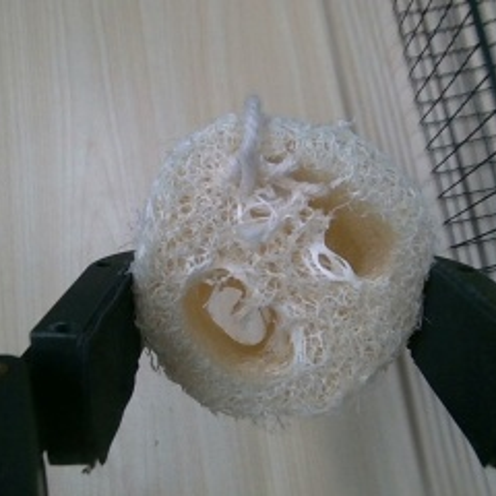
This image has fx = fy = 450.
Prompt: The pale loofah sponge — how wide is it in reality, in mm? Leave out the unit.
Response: 50

